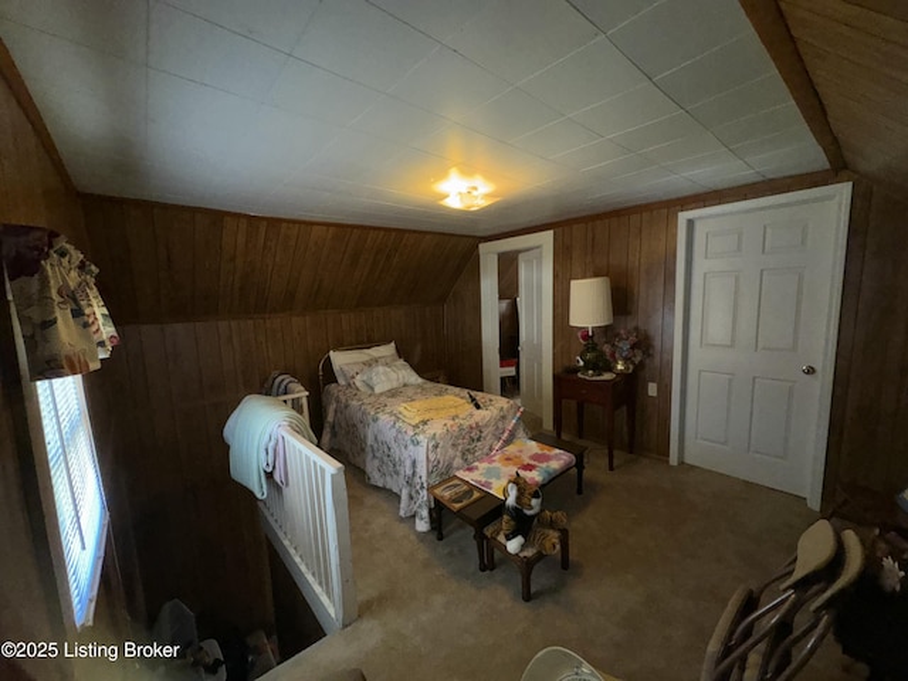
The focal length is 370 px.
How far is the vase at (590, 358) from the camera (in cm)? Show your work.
Edge pixels: (593, 339), (593, 373)
True size ≈ 29.0 cm
Apparent size = 373 − 339 = 34 px
Depth = focal length × true size ÷ apparent size = 370 × 29.0 ÷ 34 = 315.6 cm
